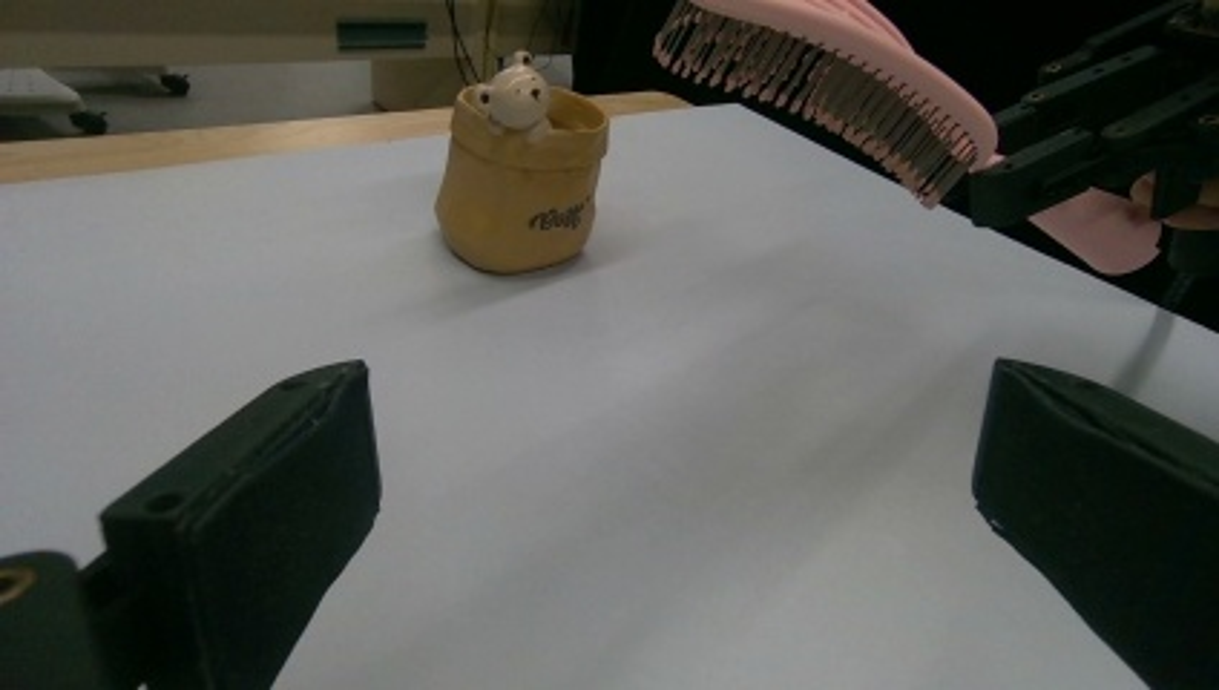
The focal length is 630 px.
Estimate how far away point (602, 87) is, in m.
1.543
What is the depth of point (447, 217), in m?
0.319
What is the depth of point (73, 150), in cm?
37.3
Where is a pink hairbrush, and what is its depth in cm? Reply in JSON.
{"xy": [809, 56], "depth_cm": 18.1}
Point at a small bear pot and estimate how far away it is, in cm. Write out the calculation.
Pixel: (518, 185)
Edge pixels: (447, 166), (594, 192)
Apparent size = √((594 − 447)² + (192 − 166)²) = 149 px
True size ≈ 7.5 cm
Distance from the camera = focal length × true size / apparent size = 630 × 7.5 / 149 = 31.7 cm
